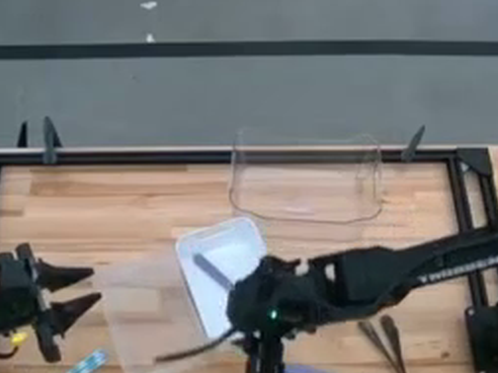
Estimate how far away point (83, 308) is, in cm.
88.4
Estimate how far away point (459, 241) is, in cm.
69.0
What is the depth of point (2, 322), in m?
0.854
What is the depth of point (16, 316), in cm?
85.7
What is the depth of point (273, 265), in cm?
88.4
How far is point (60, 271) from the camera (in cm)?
90.3
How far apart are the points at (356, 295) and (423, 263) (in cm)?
8.2
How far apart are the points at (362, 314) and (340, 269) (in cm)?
5.8
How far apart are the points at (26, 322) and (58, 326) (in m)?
0.052
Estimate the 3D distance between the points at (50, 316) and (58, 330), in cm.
2.4
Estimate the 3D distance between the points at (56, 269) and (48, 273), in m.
0.013
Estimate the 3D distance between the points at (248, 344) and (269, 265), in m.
0.115
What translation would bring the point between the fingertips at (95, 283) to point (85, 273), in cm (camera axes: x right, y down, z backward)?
-1.6, -1.4, -1.1
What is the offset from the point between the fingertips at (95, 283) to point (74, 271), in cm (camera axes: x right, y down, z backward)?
-3.2, -1.7, -0.1
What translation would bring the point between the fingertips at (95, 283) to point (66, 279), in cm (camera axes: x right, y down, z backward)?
-4.5, -0.5, -1.1
